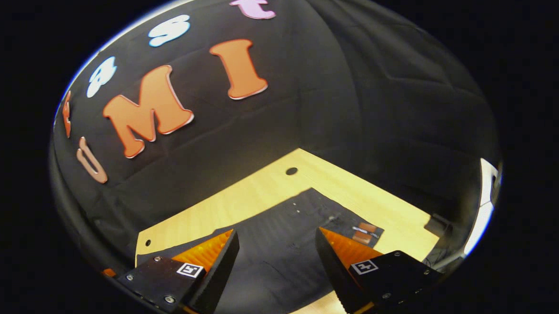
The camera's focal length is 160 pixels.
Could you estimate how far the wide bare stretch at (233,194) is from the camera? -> That's 58.9 cm.
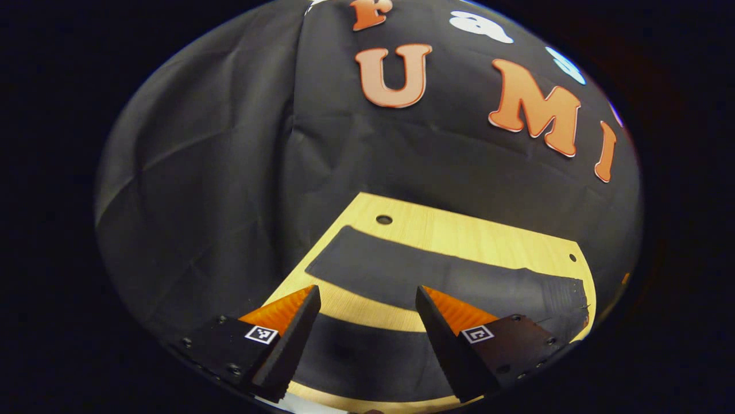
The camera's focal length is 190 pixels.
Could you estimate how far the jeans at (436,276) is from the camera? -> That's 38.3 cm.
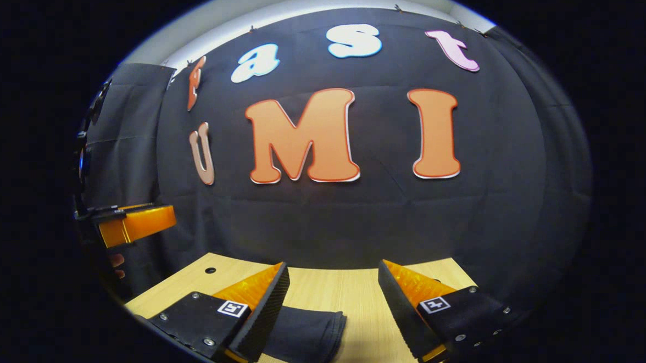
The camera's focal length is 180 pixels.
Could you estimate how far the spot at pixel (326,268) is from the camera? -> That's 57.1 cm.
